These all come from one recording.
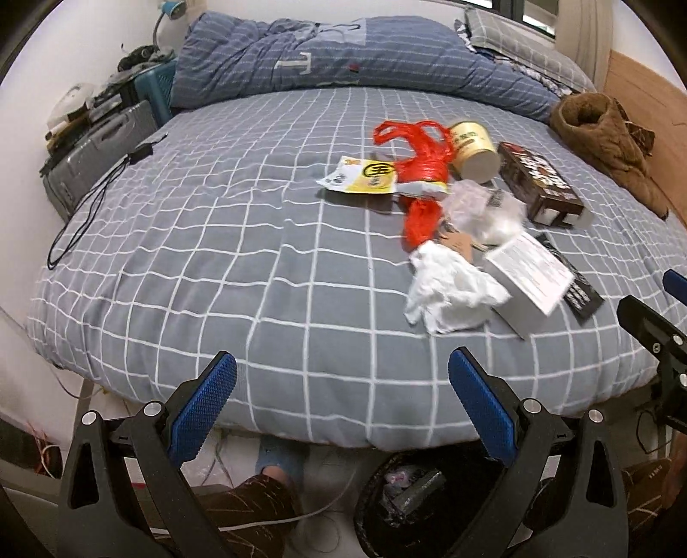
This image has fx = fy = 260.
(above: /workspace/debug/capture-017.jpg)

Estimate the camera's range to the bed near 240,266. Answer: 24.1 centimetres.
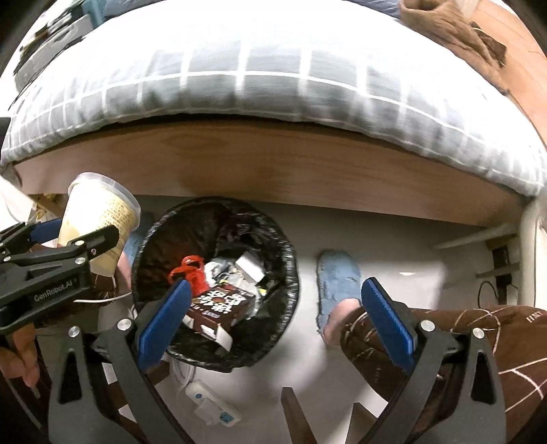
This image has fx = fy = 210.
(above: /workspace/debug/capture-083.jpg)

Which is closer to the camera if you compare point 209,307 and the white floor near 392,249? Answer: Point 209,307.
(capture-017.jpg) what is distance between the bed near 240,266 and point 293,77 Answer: 82.1 centimetres.
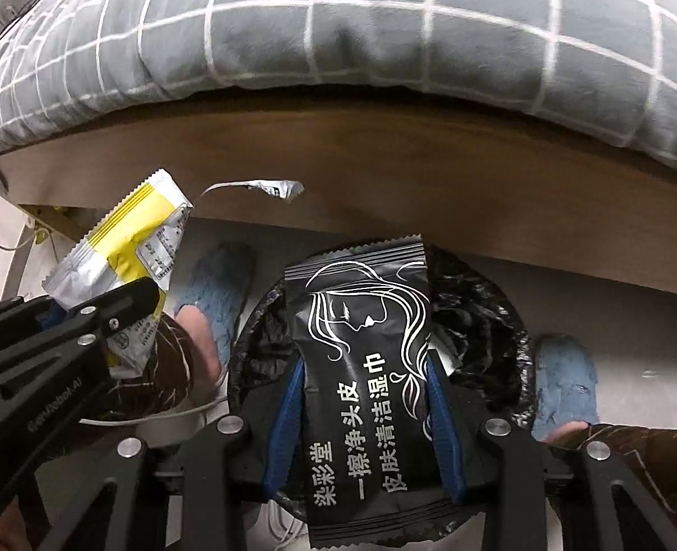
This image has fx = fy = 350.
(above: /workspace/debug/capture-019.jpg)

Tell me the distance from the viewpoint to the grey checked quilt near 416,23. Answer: 10.2 centimetres.
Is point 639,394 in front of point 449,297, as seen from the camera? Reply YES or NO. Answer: NO.
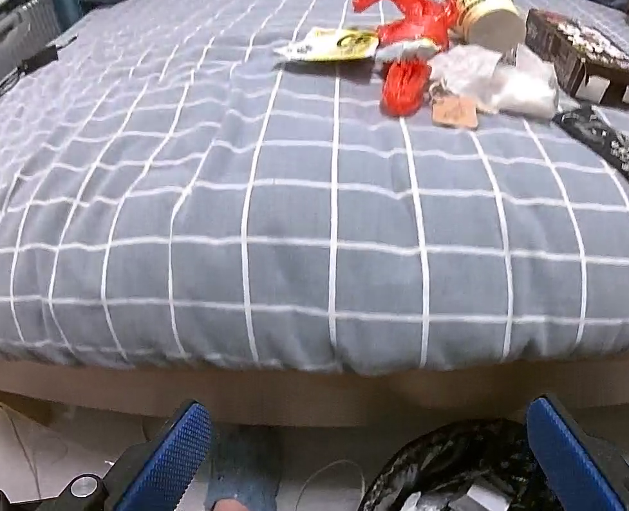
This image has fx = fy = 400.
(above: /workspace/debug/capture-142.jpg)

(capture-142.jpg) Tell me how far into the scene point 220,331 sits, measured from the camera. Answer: 21.8 centimetres.
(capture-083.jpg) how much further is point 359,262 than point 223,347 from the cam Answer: 28.5 centimetres.
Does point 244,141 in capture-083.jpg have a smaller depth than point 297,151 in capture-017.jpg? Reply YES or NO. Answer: YES.
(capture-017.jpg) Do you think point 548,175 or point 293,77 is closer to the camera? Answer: Point 548,175.
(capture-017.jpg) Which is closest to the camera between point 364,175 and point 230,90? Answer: Point 364,175.
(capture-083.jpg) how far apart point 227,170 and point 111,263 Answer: 18.9 centimetres.
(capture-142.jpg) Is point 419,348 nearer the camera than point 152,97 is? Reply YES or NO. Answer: YES.
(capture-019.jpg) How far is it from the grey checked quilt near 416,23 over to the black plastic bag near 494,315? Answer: 24.2 centimetres.
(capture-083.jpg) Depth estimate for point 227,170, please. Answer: 27.4 centimetres.
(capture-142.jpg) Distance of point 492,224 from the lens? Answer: 20.5 centimetres.
